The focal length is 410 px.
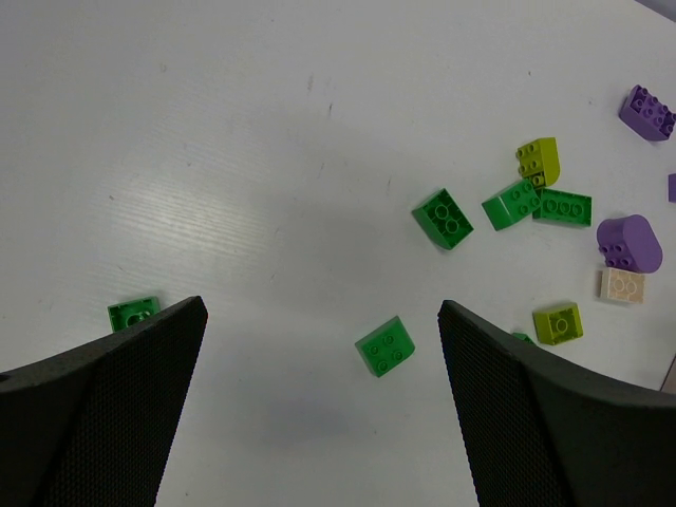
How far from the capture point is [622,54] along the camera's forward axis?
461 mm

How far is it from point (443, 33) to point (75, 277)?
1.292 feet

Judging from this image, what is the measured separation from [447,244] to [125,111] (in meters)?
0.290

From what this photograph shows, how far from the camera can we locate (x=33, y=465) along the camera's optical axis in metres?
0.067

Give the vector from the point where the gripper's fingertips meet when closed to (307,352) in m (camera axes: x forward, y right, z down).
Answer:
(0.201, -0.018, 0.064)

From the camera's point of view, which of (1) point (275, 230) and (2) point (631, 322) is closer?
(1) point (275, 230)

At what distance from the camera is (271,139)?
1.162 feet

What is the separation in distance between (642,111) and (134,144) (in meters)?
0.510

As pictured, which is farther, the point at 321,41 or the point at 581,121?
the point at 581,121

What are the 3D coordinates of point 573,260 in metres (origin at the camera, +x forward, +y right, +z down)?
(0.428, 0.247, 0.004)

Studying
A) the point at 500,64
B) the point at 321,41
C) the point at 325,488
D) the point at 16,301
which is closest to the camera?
the point at 16,301

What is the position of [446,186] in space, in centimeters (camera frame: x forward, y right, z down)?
(39.4, 10.5, -6.6)

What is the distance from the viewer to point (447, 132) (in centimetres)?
39.8

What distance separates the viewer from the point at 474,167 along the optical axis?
1.324ft

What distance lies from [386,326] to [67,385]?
0.990ft

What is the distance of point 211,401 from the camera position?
0.328 metres

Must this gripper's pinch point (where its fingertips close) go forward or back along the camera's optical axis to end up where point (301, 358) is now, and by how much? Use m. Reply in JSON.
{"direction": "forward", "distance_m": 0.200}

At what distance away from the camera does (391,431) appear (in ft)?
1.199

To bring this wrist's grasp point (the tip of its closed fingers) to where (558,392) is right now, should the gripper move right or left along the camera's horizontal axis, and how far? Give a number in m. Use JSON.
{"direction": "right", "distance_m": 0.044}

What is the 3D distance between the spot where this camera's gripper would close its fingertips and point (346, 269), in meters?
0.215

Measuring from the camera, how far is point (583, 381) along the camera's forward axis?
77 millimetres

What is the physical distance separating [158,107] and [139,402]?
295 millimetres

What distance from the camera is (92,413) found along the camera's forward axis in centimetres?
8.3

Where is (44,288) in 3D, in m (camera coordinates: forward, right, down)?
(0.304, -0.217, 0.024)

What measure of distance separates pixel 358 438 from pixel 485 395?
0.283 meters

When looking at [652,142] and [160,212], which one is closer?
[160,212]

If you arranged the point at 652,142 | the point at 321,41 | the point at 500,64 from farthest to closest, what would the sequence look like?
the point at 652,142, the point at 500,64, the point at 321,41
